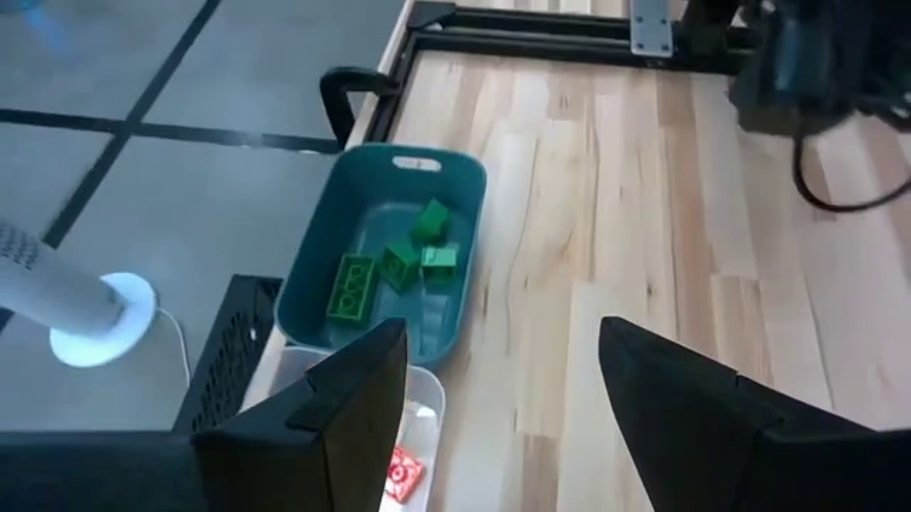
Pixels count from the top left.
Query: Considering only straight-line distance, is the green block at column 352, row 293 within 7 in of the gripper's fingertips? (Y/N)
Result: N
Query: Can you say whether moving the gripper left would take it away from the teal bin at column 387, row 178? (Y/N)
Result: N
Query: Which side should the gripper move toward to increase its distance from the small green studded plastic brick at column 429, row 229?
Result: right
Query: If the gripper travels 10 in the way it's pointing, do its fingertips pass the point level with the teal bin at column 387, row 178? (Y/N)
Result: N
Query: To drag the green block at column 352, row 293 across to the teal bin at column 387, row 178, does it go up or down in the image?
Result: up
